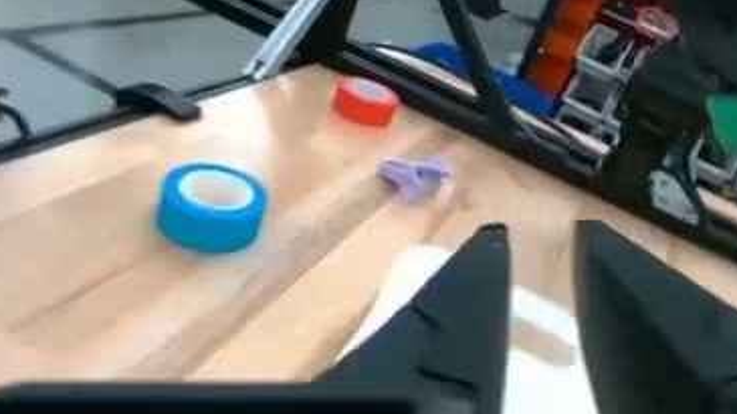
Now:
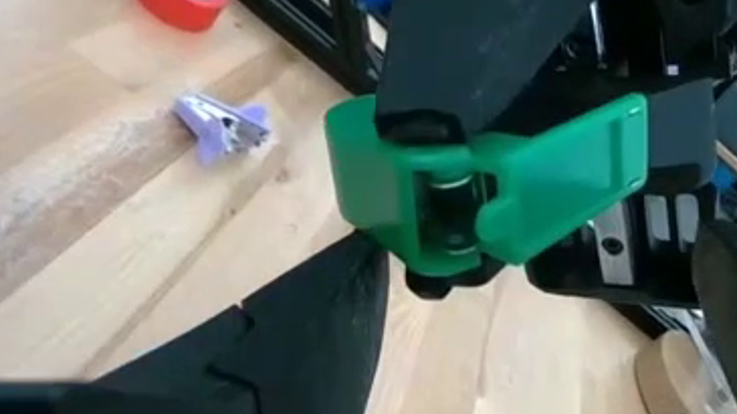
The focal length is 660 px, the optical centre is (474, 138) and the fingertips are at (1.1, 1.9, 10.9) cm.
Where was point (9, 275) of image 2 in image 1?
[304, 261]
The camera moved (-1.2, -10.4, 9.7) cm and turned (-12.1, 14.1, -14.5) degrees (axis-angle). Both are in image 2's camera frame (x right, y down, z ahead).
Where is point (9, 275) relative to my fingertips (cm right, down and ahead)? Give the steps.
In image 1: (304, 261)
Lens distortion: small
Corrected for the turn = (304, 261) rotated by (12.1, -14.1, 14.5) degrees = (108, 54)
Shift in y = 54 - 275 = -221 px
Pixels from centre = 54 - 138 = -84 px
Depth = (focal length * move down - pixels from centre * move ahead) / shift = (660 * (-10.4) - (-84) * 9.7) / (-221) = (-6864 - (-814.8)) / (-221) = -6049.2 / (-221) = 27.4 cm
Right of the camera ≈ -19.6 cm
Down from the camera ≈ 5.7 cm
From the fingertips = (right, down, depth) - fingertips = (-19.6, 5.7, 27.4) - (1.1, 1.9, 10.9) = (-20.7, 3.8, 16.5) cm
Between the fingers? no
